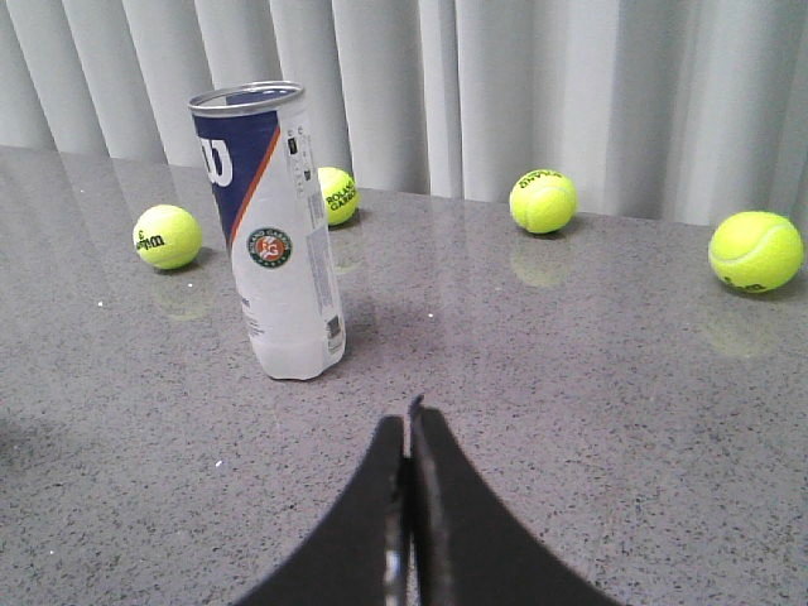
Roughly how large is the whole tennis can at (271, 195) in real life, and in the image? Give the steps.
Real size ≈ 21.2 cm
Endpoints: (243, 86), (318, 373)
Size in pixels = √((318 - 243)² + (373 - 86)²) = 297 px
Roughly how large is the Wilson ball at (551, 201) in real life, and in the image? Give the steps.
Real size ≈ 6.8 cm
Endpoints: (509, 201), (576, 201)
Size in pixels = 576 - 509 = 67 px
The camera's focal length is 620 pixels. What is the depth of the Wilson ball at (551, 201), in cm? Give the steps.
Depth = focal length · real size / size in pixels = 620 · 6.8 / 67 = 62.9 cm
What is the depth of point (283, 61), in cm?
82.6
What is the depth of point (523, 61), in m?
0.692
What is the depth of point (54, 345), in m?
0.561
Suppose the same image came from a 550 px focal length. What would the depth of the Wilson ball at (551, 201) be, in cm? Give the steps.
Depth = focal length · real size / size in pixels = 550 · 6.8 / 67 = 55.8 cm
